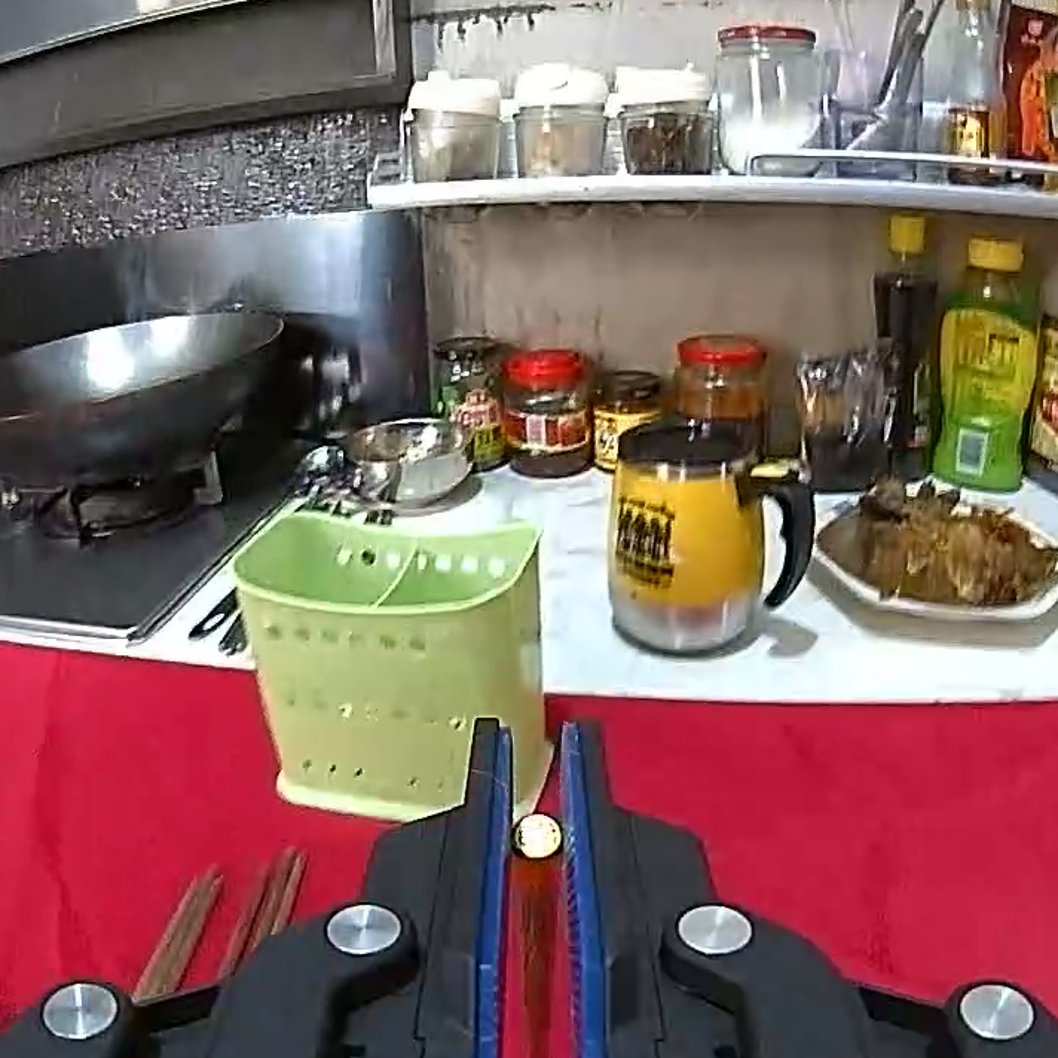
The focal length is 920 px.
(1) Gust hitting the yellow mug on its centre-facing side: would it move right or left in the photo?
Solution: right
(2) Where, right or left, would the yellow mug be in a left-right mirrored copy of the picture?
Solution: left
